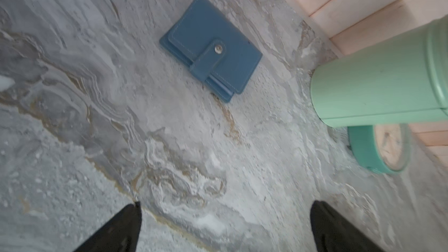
Does the width of the blue snap wallet exceed 200 mm? True or false?
Answer:
false
Depth estimate for the blue snap wallet, please. Use mm. Roughly is fine. Tell me briefly.
Answer:
It's roughly 206 mm from the lens.
